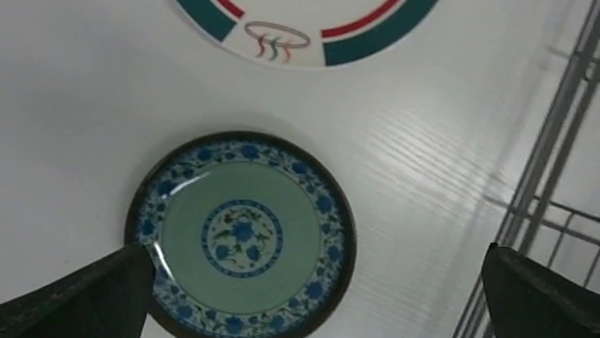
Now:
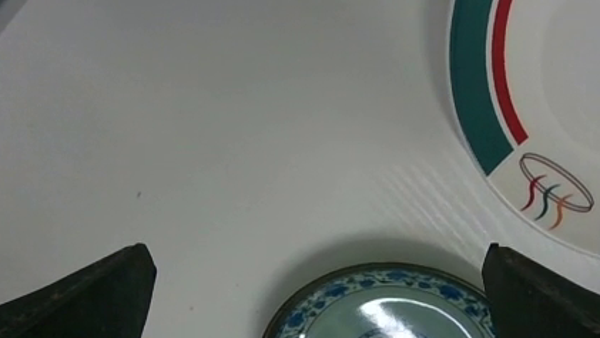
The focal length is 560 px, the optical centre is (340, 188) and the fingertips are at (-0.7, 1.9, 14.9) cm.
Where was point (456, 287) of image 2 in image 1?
[251, 143]
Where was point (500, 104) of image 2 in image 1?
out of view
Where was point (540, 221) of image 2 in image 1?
[275, 61]
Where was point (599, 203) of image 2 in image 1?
[313, 38]
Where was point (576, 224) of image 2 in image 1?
[302, 55]
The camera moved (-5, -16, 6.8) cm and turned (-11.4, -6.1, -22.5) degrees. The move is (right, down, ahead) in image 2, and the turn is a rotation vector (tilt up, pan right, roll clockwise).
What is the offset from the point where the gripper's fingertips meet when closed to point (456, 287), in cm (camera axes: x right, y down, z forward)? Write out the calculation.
Same point in image 1: (251, 143)
Lens distortion: small
Corrected for the turn = (251, 143) rotated by (11.4, 6.1, 22.5) degrees = (354, 11)
Disparity in y = 11 − 287 = -276 px
Pixels from centre = 11 − 188 = -177 px
Depth = (focal length × move down − pixels from centre × move ahead) / disparity = (560 × (-16) − (-177) × 6.8) / (-276) = (-8960 − (-1203.6)) / (-276) = -7756.4 / (-276) = 28.1 cm
Right of the camera = (x − centre x) × depth / focal length = (456 − 340) × 28.1 / 560 = 5.8 cm
Down from the camera = (y − centre y) × depth / focal length = (287 − 188) × 28.1 / 560 = 5.0 cm
Offset = (right, down, depth) − fingertips = (5.8, 5.0, 28.1) − (-0.7, 1.9, 14.9) = (6.5, 3.1, 13.2) cm
Would the fingertips close on that exact spot? no
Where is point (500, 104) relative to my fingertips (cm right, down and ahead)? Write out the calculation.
Same point in image 1: out of view, so can't triangulate
Estimated depth ≈ 24.9 cm
Right of the camera = (x − centre x) × depth / focal length = (500 − 340) × 24.9 / 560 = 7.1 cm
Down from the camera = (y − centre y) × depth / focal length = (104 − 188) × 24.9 / 560 = -3.7 cm
Offset = (right, down, depth) − fingertips = (7.1, -3.7, 24.9) − (-0.7, 1.9, 14.9) = (7.8, -5.6, 10.0) cm
Would the fingertips close on that exact spot? no
